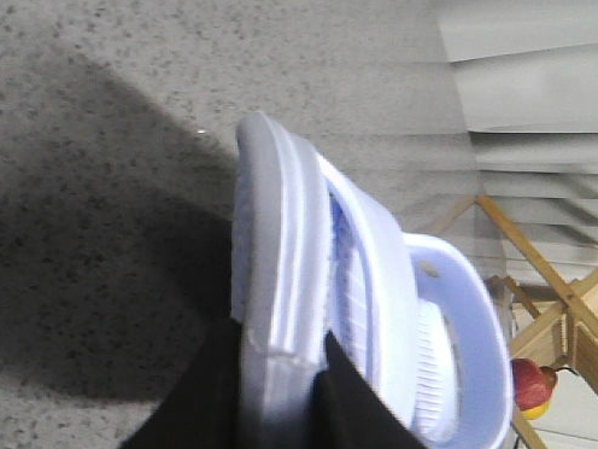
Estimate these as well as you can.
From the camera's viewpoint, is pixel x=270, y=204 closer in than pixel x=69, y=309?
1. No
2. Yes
2
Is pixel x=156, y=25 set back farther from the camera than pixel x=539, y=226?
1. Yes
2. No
2
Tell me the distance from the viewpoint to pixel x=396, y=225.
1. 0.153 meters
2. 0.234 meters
1
